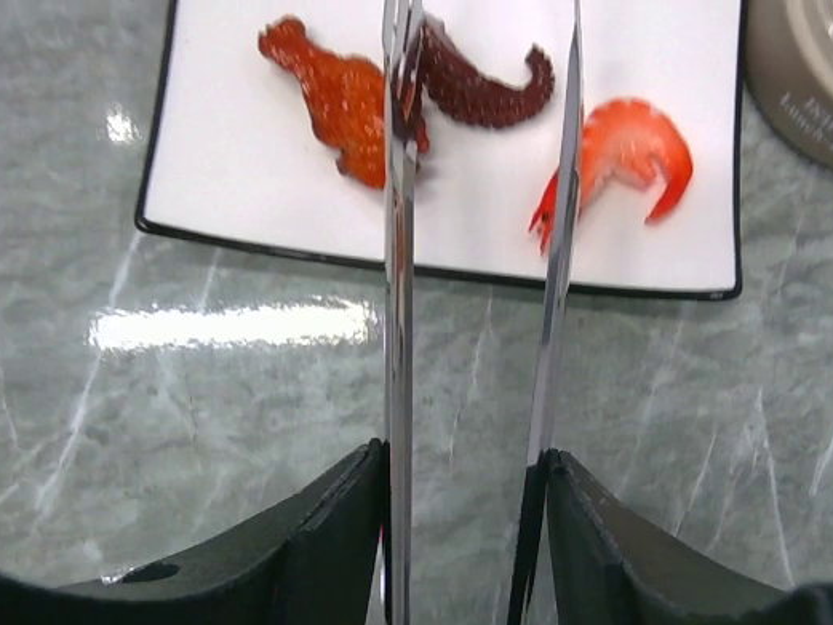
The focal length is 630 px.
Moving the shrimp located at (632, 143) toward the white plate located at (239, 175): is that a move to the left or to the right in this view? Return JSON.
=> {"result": "left"}
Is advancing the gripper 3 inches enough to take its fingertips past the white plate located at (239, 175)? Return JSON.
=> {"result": false}
